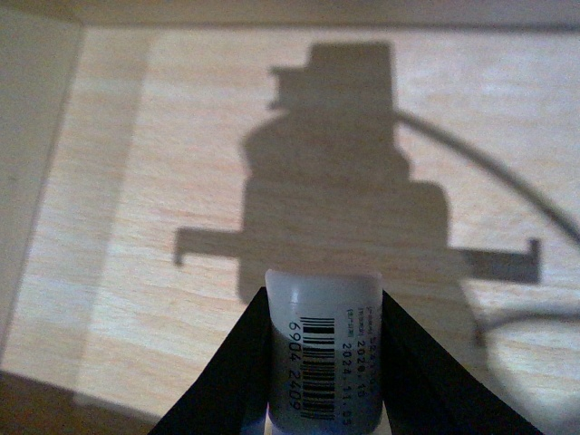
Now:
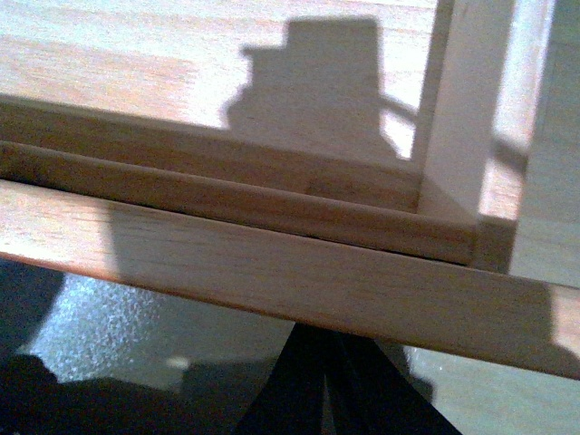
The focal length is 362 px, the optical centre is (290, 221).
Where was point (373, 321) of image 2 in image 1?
moved
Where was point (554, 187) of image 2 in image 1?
out of view
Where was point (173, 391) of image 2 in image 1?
out of view
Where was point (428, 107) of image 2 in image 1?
out of view
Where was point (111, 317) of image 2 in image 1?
out of view
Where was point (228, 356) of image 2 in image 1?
out of view
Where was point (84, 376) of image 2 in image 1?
out of view
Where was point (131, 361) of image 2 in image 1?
out of view
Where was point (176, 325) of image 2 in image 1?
out of view
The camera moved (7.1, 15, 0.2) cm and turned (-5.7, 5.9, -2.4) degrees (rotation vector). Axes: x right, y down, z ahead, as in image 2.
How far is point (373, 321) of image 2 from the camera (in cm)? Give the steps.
In image 1: it moved, so can't triangulate
Estimated depth ≈ 6.6 cm
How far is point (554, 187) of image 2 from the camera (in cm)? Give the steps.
In image 1: out of view, so can't triangulate
Estimated depth ≈ 43.9 cm
